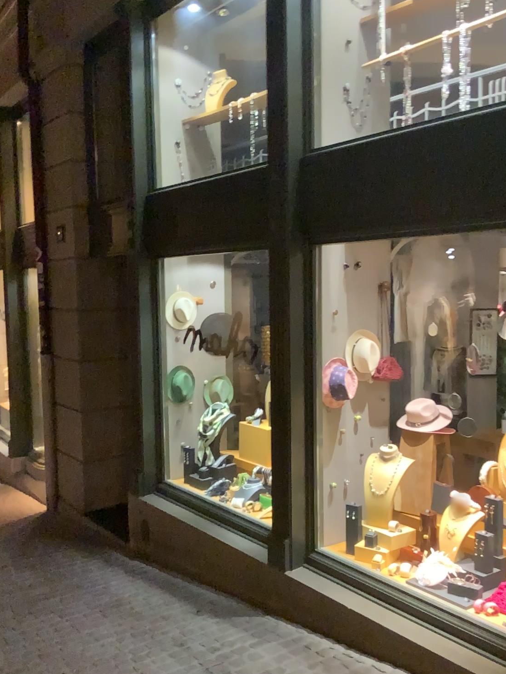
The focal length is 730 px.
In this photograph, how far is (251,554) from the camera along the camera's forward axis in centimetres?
459

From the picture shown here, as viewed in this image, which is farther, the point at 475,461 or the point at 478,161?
the point at 475,461

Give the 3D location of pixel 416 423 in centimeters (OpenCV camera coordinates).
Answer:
(100, 53, 446)

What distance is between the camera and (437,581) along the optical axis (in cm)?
371

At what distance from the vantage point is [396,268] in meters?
4.58

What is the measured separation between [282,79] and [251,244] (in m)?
1.09

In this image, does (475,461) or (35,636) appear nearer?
(35,636)

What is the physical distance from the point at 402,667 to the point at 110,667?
1454mm

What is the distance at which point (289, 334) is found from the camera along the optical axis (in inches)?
167

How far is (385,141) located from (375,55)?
0.90 m

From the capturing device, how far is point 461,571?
3766mm

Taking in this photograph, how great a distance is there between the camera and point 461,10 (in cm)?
368

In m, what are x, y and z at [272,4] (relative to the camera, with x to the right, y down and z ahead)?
(0.11, -1.83, 4.06)

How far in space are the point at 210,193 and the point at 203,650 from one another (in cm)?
282

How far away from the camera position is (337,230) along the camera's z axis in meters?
3.92

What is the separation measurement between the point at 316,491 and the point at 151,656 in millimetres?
1318

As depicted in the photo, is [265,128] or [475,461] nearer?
[265,128]

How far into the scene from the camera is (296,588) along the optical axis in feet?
13.6

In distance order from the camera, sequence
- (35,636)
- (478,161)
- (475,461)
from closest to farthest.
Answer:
(478,161) < (35,636) < (475,461)

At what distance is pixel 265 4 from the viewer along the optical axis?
410cm

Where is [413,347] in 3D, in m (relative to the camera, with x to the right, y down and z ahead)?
(1.02, 0.07, 4.67)

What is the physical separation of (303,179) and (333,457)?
167 centimetres

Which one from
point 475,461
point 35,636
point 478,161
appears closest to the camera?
point 478,161
